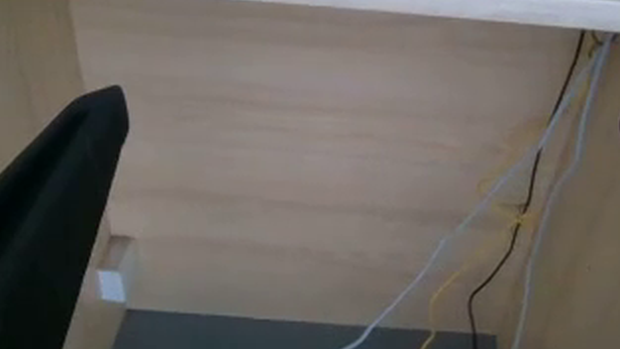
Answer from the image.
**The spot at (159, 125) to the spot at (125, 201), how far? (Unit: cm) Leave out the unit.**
18.7

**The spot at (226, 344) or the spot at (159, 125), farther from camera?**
spot at (226, 344)

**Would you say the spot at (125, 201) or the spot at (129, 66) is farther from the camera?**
spot at (125, 201)

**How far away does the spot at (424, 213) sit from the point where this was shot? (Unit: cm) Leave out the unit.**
106.6

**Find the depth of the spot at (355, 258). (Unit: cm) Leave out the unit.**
115.2

